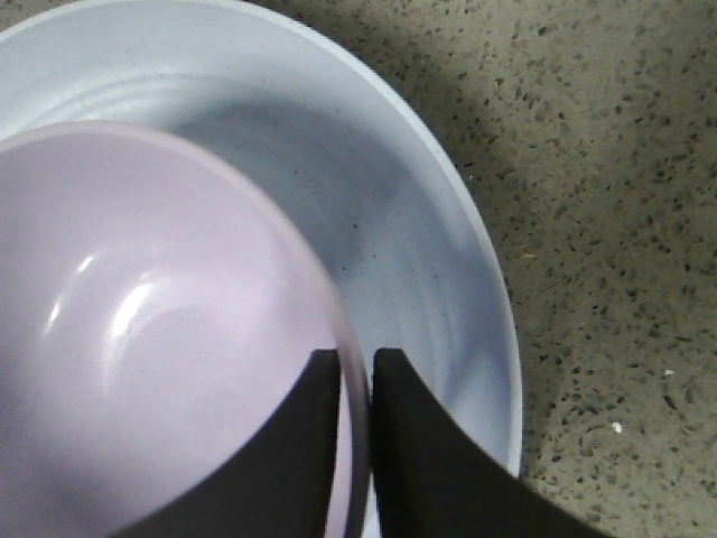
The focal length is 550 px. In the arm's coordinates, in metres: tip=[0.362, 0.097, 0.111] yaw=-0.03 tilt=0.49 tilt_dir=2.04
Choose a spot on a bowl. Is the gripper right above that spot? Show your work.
Bowl: pixel (147, 336)
Where the gripper would land: (358, 389)
Offset right in the picture: about -0.075 m
Offset up in the picture: about 0.006 m
Picture right, in the arm's axes = (cos(yaw), sin(yaw)) = (cos(-0.03), sin(-0.03)) = (1.000, -0.030)
Picture up, in the arm's axes = (-sin(yaw), cos(yaw)) = (0.030, 1.000)
Move = offset right * picture right + offset up * picture up = -0.075 * (1.000, -0.030) + 0.006 * (0.030, 1.000) = (-0.075, 0.008) m
Goal = tip + move = (0.362, 0.097) + (-0.075, 0.008) = (0.287, 0.105) m
Length of the move = sqrt((-0.075)^2 + 0.008^2) = 0.075 m
Lined up (within 0.02 m)? 0.075 >= 0.02, so no
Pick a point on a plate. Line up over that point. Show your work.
Plate: pixel (415, 258)
Where the gripper would land: (358, 389)
Offset right in the picture: about 0.008 m
Offset up in the picture: about 0.030 m
Picture right, in the arm's axes = (cos(yaw), sin(yaw)) = (cos(-0.03), sin(-0.03)) = (1.000, -0.030)
Picture up, in the arm's axes = (-sin(yaw), cos(yaw)) = (0.030, 1.000)
Move = offset right * picture right + offset up * picture up = 0.008 * (1.000, -0.030) + 0.030 * (0.030, 1.000) = (0.009, 0.030) m
Goal = tip + move = (0.362, 0.097) + (0.009, 0.030) = (0.371, 0.127) m
Length of the move = sqrt(0.009^2 + 0.030^2) = 0.031 m
Already lined up (within 0.02 m)? 0.031 >= 0.02, so no
